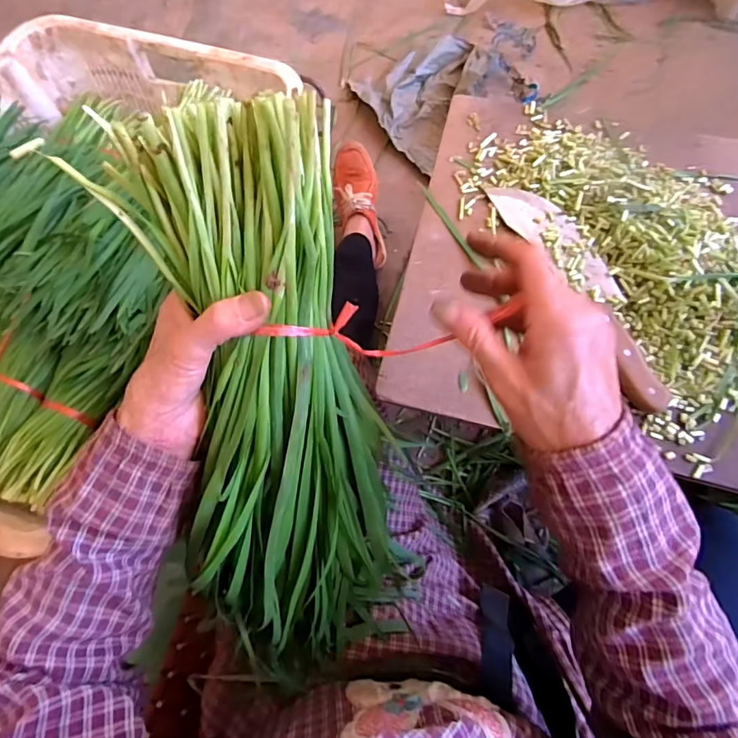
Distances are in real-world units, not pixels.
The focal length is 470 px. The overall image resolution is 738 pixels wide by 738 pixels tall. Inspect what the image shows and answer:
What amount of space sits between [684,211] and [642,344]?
15.9cm

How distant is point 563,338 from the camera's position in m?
0.247

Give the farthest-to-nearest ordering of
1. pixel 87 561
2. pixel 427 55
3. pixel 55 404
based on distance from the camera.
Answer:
pixel 427 55
pixel 55 404
pixel 87 561

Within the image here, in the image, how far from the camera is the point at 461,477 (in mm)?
793

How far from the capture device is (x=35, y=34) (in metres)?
0.678

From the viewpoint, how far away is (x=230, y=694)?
0.445 m

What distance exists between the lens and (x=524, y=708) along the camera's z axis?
418 millimetres

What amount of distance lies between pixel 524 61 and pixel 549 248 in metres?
0.886

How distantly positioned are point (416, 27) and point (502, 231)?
36.79 inches

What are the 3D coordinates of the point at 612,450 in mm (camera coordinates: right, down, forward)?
(122, 41, 244)

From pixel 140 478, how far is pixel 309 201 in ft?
0.620

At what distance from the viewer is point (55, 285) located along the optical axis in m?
0.543

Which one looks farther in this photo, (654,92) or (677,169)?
(654,92)

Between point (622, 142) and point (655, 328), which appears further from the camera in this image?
point (622, 142)

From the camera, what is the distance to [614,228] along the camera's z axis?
512 millimetres

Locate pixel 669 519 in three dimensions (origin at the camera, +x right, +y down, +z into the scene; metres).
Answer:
(0.159, 0.080, 0.260)

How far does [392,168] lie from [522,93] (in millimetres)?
362

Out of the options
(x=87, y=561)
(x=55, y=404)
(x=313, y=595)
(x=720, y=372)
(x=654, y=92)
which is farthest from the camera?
(x=654, y=92)

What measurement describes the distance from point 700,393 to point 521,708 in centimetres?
32.8

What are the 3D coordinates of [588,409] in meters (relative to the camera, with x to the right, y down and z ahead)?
(0.112, 0.020, 0.247)

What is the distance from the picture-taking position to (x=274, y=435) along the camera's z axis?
0.966ft

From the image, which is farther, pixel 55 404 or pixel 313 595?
pixel 55 404

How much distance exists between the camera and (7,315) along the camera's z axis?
532 mm
